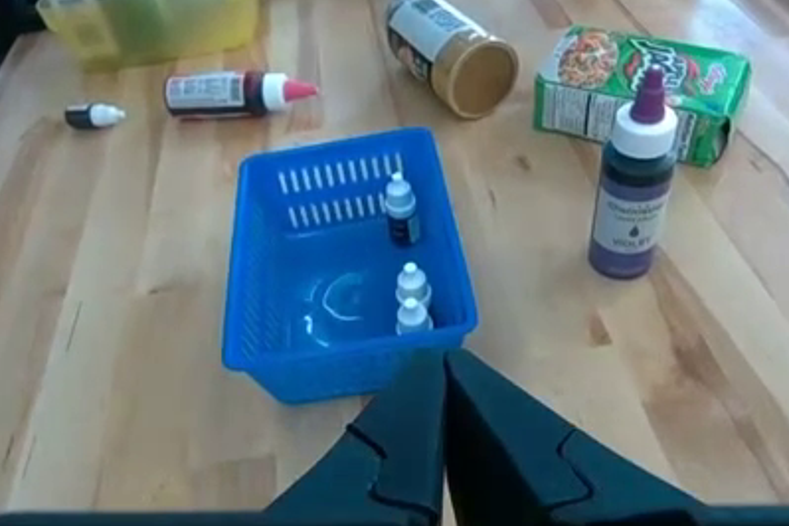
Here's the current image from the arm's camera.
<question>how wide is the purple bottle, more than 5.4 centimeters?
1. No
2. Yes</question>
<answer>1</answer>
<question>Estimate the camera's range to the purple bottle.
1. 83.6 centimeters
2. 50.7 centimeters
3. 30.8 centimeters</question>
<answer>3</answer>
